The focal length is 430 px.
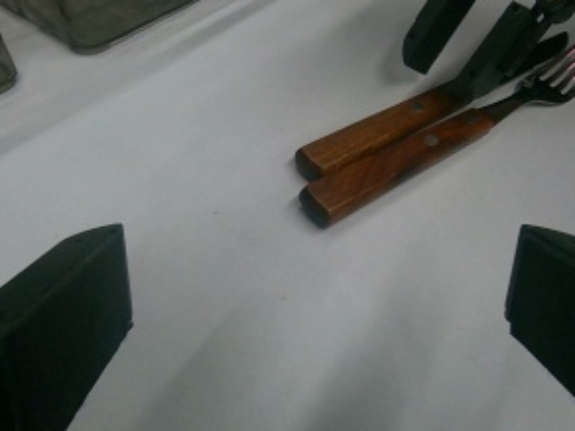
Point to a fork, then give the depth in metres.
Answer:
[414, 156], 0.175 metres

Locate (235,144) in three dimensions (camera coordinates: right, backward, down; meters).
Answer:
(-0.022, -0.176, -0.029)

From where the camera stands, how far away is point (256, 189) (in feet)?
0.54

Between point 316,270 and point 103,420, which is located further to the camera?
point 316,270

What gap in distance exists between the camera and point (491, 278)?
15.3 centimetres

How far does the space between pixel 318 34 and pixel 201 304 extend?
16.8 cm

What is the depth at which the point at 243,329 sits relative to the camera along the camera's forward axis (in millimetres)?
130

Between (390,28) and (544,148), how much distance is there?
0.11 metres

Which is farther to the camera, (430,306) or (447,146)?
(447,146)

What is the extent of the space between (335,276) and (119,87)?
0.13 m

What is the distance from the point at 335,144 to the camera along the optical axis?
0.17m

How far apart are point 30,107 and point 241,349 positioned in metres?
0.14

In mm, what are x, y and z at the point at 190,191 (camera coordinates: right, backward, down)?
(-36, -159, -9)

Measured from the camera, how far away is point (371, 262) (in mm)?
150

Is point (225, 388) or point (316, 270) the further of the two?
point (316, 270)

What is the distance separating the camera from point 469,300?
0.15 metres

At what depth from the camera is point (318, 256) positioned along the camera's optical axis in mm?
149

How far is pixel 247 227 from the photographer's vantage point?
0.501ft
